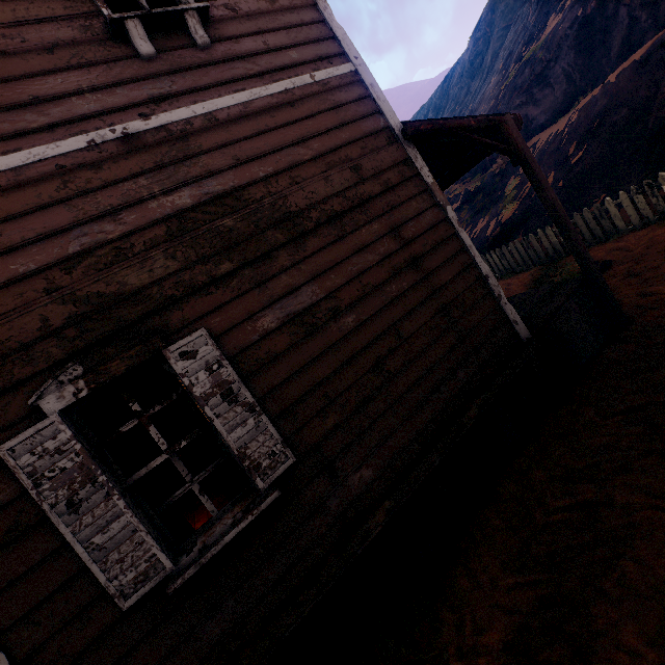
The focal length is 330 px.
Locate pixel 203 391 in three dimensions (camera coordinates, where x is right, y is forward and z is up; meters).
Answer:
(-1.04, 2.66, -0.47)

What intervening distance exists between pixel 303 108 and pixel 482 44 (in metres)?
49.3

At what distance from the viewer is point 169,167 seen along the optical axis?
2.93 meters

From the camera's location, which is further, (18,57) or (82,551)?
(18,57)

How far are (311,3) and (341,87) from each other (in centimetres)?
106

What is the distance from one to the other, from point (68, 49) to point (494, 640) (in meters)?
5.77

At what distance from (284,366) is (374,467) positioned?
131cm

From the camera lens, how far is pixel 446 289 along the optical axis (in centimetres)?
395

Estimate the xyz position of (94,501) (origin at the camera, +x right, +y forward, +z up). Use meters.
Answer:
(-1.63, 2.28, -1.16)

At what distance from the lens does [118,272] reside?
8.59 feet

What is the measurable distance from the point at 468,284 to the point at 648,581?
2.96 m

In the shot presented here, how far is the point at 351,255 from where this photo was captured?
11.5 feet

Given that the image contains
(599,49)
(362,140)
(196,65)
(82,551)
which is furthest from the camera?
(599,49)

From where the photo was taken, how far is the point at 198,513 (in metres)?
5.99

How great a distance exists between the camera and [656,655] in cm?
194

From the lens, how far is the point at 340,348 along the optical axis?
327cm

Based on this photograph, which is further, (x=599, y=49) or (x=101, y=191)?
(x=599, y=49)

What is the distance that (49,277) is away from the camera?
8.05ft

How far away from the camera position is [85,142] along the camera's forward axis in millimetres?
2686

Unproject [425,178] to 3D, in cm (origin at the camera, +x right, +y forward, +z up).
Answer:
(114, 409, 190)

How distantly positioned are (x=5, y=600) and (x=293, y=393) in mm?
2228

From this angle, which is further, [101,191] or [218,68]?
[218,68]

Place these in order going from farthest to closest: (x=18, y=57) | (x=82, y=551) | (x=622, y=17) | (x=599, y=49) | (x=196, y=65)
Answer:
1. (x=599, y=49)
2. (x=622, y=17)
3. (x=196, y=65)
4. (x=18, y=57)
5. (x=82, y=551)
